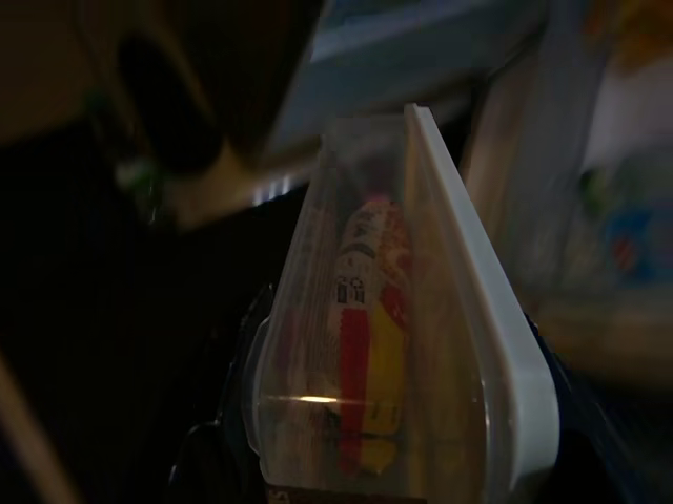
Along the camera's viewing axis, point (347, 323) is 10.1 centimeters out.
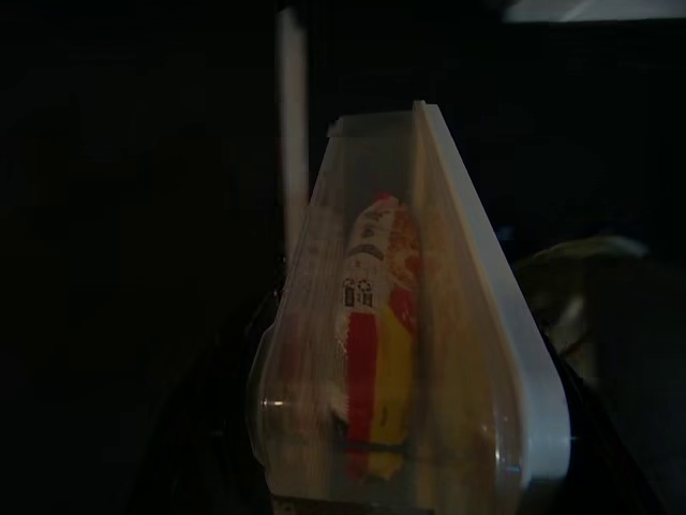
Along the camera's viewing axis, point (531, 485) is 6.5 centimeters out.
